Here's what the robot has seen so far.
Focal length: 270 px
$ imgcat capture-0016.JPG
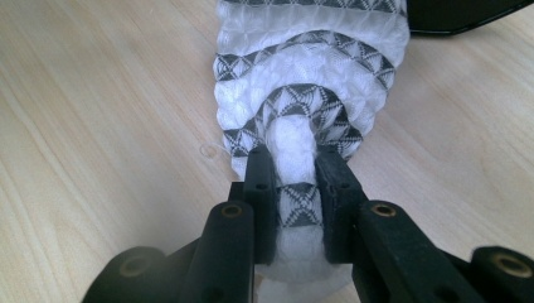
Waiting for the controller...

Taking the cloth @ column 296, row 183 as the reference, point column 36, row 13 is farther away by 90 millimeters.
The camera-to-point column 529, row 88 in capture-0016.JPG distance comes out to 137 millimeters.
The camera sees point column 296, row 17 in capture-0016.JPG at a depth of 106 millimeters.
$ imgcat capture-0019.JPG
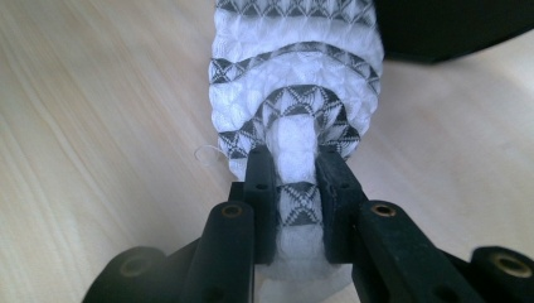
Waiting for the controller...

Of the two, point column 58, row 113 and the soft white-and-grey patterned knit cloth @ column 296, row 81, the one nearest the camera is the soft white-and-grey patterned knit cloth @ column 296, row 81.
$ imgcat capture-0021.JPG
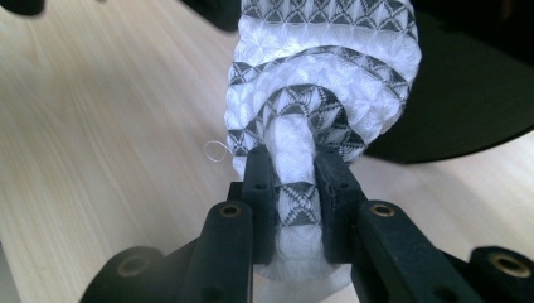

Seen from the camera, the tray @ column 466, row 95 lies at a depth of 152 millimeters.
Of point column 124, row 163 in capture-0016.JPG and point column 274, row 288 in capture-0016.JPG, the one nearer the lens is point column 274, row 288 in capture-0016.JPG.
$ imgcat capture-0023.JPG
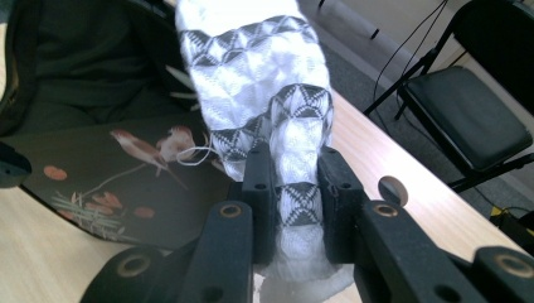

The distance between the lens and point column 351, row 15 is 1836 millimeters.
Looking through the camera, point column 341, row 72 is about 1518 millimeters away.
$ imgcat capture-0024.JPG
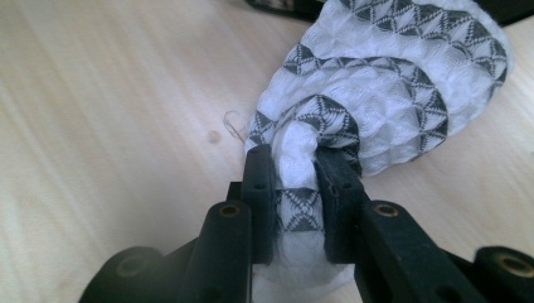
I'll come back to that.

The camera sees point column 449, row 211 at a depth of 127 millimeters.
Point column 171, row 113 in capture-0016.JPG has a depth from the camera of 147 millimeters.
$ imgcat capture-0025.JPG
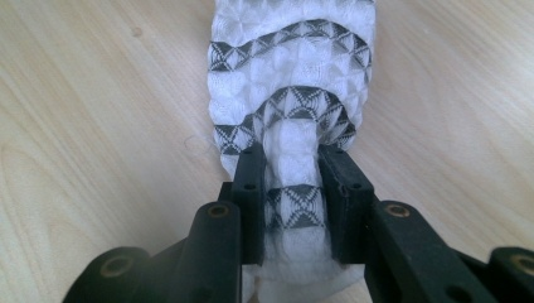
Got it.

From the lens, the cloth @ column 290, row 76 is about 88 millimeters away.
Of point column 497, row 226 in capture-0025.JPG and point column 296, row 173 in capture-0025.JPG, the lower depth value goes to point column 296, row 173 in capture-0025.JPG.
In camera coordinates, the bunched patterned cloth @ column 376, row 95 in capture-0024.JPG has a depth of 77 millimeters.
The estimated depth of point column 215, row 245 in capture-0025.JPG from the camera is 55 millimeters.
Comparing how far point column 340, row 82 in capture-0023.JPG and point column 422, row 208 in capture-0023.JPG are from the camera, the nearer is point column 422, row 208 in capture-0023.JPG.
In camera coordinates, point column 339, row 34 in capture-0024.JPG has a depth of 97 millimeters.
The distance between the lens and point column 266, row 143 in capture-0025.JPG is 89 millimeters.
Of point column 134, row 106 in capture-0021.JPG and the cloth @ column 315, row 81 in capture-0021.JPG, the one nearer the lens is the cloth @ column 315, row 81 in capture-0021.JPG.
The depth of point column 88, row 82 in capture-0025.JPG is 136 millimeters.
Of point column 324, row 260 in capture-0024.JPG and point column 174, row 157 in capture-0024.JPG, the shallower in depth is point column 324, row 260 in capture-0024.JPG.
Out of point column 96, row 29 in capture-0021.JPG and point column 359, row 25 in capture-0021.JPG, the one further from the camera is point column 96, row 29 in capture-0021.JPG.
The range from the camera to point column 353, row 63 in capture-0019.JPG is 99 millimeters.
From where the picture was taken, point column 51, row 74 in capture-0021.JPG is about 252 millimeters away.
